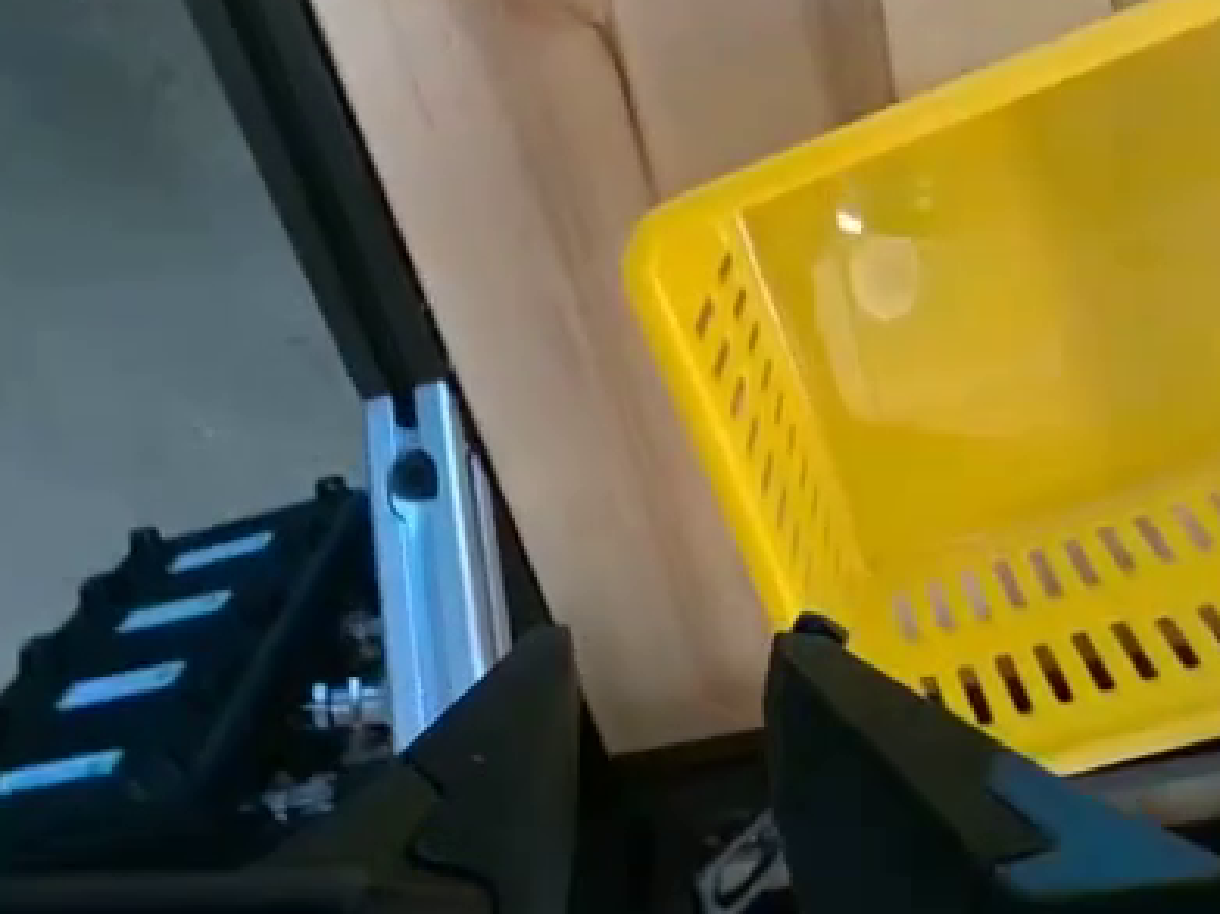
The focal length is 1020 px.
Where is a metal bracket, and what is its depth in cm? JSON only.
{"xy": [447, 634], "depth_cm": 20.1}
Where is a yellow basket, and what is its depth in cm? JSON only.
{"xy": [1106, 332], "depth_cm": 19.3}
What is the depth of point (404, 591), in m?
0.203
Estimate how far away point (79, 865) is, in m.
0.278
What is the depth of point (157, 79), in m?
0.849
